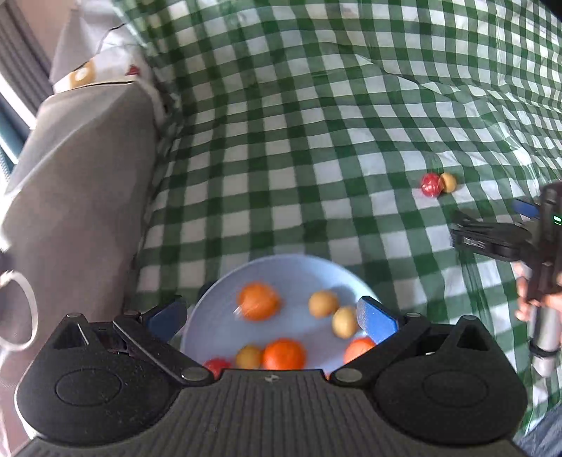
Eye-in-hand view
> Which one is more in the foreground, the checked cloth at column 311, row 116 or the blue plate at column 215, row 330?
The blue plate.
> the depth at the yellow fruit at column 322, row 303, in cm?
23.1 centimetres.
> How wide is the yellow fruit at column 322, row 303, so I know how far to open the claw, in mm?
28 millimetres.
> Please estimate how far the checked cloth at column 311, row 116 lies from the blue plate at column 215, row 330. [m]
0.328 metres.
